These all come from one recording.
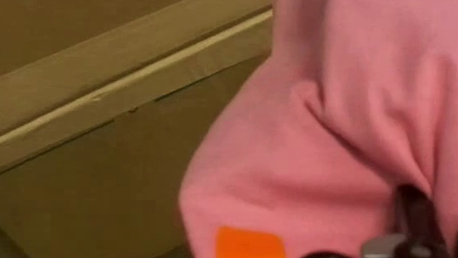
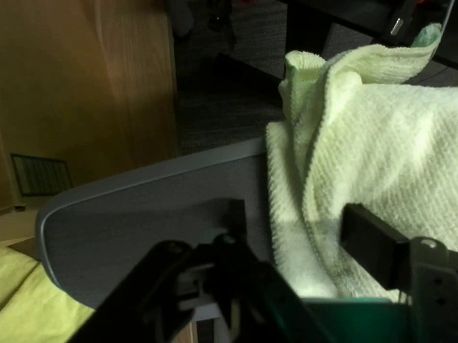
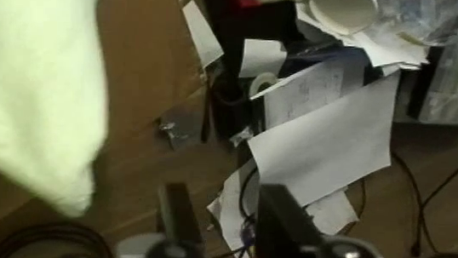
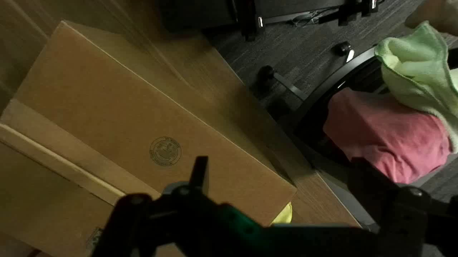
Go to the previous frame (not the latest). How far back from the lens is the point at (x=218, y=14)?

~90.8 centimetres

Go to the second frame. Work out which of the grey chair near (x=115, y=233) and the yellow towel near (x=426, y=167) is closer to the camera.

the yellow towel

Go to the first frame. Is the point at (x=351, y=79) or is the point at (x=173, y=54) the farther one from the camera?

the point at (x=173, y=54)

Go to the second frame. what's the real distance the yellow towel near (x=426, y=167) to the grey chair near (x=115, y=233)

~15.2 centimetres

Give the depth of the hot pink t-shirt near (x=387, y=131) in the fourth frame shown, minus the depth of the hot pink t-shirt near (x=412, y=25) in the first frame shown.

22.4 centimetres

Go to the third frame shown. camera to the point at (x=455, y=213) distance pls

~145.2 centimetres

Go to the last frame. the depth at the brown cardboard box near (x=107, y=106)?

~40.3 centimetres

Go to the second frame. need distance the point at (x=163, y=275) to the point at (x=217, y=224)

~8.0 centimetres

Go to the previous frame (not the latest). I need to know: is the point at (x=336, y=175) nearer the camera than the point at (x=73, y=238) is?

no

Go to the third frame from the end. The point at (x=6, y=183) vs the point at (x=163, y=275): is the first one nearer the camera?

no

